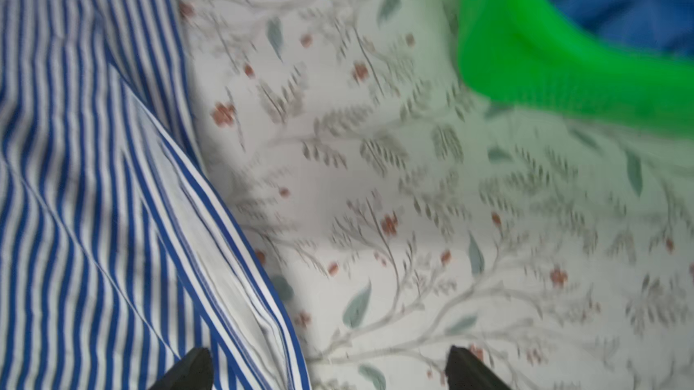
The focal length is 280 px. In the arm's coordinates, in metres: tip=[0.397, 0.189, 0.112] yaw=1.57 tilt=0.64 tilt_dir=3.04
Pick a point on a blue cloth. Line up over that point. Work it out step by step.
Blue cloth: pixel (626, 7)
Going straight down, the gripper lands at: (317, 310)
Error right in the image ≈ 0.197 m
Error up in the image ≈ 0.183 m
Image right, in the arm's axes = (cos(yaw), sin(yaw)) = (cos(1.57), sin(1.57)) = (0.001, 1.000)
Image up, in the arm's axes = (-sin(yaw), cos(yaw)) = (-1.000, 0.001)
Move = error right × image right + error up × image up = 0.197 × (0.001, 1.000) + 0.183 × (-1.000, 0.001) = (-0.183, 0.197) m
Target = tip + move = (0.397, 0.189) + (-0.183, 0.197) = (0.214, 0.386) m
Length of the move = √((-0.183)² + 0.197²) = 0.269 m
Already lined up (within 0.02 m)? 0.269 ≥ 0.02, so no
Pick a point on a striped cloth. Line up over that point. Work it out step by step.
Striped cloth: pixel (100, 272)
Going straight down, the gripper lands at: (317, 310)
Error right in the image ≈ -0.141 m
Error up in the image ≈ 0.026 m
Image right, in the arm's axes = (cos(yaw), sin(yaw)) = (cos(1.57), sin(1.57)) = (0.001, 1.000)
Image up, in the arm's axes = (-sin(yaw), cos(yaw)) = (-1.000, 0.001)
Move = error right × image right + error up × image up = -0.141 × (0.001, 1.000) + 0.026 × (-1.000, 0.001) = (-0.026, -0.141) m
Target = tip + move = (0.397, 0.189) + (-0.026, -0.141) = (0.371, 0.048) m
Length of the move = √((-0.026)² + (-0.141)²) = 0.143 m
Already lined up (within 0.02 m)? 0.143 ≥ 0.02, so no
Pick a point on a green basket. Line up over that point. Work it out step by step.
Green basket: pixel (531, 61)
Going straight down, the gripper lands at: (317, 310)
Error right in the image ≈ 0.116 m
Error up in the image ≈ 0.136 m
Image right, in the arm's axes = (cos(yaw), sin(yaw)) = (cos(1.57), sin(1.57)) = (0.001, 1.000)
Image up, in the arm's axes = (-sin(yaw), cos(yaw)) = (-1.000, 0.001)
Move = error right × image right + error up × image up = 0.116 × (0.001, 1.000) + 0.136 × (-1.000, 0.001) = (-0.136, 0.116) m
Target = tip + move = (0.397, 0.189) + (-0.136, 0.116) = (0.261, 0.305) m
Length of the move = √((-0.136)² + 0.116²) = 0.179 m
Already lined up (within 0.02 m)? 0.179 ≥ 0.02, so no
